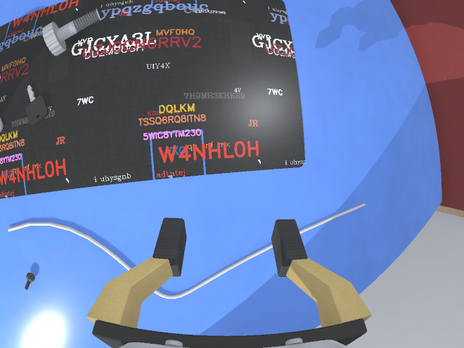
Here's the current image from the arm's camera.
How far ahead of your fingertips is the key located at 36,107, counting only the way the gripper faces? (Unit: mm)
Looks like 104 mm.
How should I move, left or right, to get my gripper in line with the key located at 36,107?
left
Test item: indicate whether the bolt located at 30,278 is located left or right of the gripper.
It's left for the bolt located at 30,278.
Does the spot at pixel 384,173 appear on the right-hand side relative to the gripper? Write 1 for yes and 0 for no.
1
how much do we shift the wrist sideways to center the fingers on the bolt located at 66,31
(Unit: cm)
Roughly 16.1 cm to the left for the bolt located at 66,31.
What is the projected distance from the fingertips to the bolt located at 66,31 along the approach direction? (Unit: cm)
Roughly 12.9 cm ahead of the tips.
